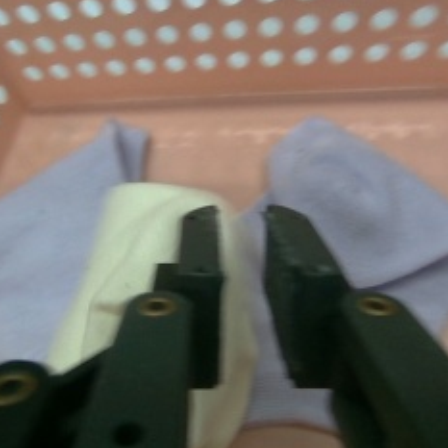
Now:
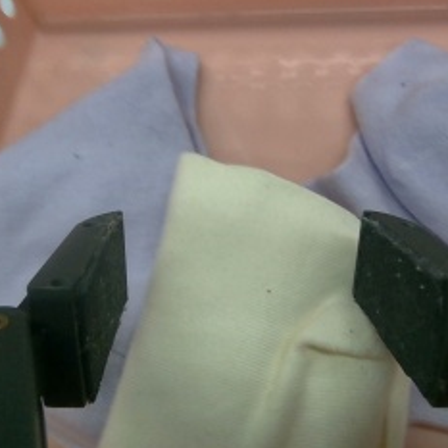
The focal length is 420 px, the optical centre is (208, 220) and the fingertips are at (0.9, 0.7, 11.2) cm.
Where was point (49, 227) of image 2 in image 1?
[15, 269]
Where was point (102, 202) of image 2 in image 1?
[59, 249]
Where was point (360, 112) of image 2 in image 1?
[269, 174]
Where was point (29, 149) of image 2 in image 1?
[6, 206]
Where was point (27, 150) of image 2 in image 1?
[5, 206]
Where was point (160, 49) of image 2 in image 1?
[115, 125]
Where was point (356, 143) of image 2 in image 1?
[263, 196]
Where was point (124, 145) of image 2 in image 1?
[79, 202]
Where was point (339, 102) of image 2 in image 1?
[255, 167]
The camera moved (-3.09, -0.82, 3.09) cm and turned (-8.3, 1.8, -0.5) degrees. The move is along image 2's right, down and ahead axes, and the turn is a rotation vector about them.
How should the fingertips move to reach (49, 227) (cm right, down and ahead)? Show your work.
In image 1: (15, 269)
Lens distortion: small
Corrected for the turn = (15, 269) rotated by (8.3, -1.8, 0.5) degrees = (0, 206)
Disparity in x = 0 - 49 = -49 px
Pixels from centre = 0 - 208 = -208 px
Depth = (focal length * move right - pixels from centre * move ahead) / disparity = (420 * (-3.09) - (-208) * 3.09) / (-49) = (-1297.8 - (-642.72)) / (-49) = -655.08 / (-49) = 13.4 cm
Right of the camera = (x - centre x) * depth / focal length = (49 - 208) * 13.4 / 420 = -5.1 cm
Down from the camera = (y - centre y) * depth / focal length = (227 - 220) * 13.4 / 420 = 0.2 cm
From the fingertips = (right, down, depth) - fingertips = (-5.1, 0.2, 13.4) - (0.9, 0.7, 11.2) = (-6.0, -0.5, 2.2) cm
Would closing now pinch that exact spot? no
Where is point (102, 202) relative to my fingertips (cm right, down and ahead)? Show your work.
In image 1: (59, 249)
Lens distortion: small
Corrected for the turn = (59, 249) rotated by (8.3, -1.8, 0.5) degrees = (44, 187)
Disparity in x = 44 - 102 = -58 px
Pixels from centre = 44 - 208 = -164 px
Depth = (focal length * move right - pixels from centre * move ahead) / disparity = (420 * (-3.09) - (-164) * 3.09) / (-58) = (-1297.8 - (-506.76)) / (-58) = -791.04 / (-58) = 13.6 cm
Right of the camera = (x - centre x) * depth / focal length = (102 - 208) * 13.6 / 420 = -3.4 cm
Down from the camera = (y - centre y) * depth / focal length = (202 - 220) * 13.6 / 420 = -0.6 cm
From the fingertips = (right, down, depth) - fingertips = (-3.4, -0.6, 13.6) - (0.9, 0.7, 11.2) = (-4.3, -1.3, 2.4) cm
Would closing now pinch that exact spot? no
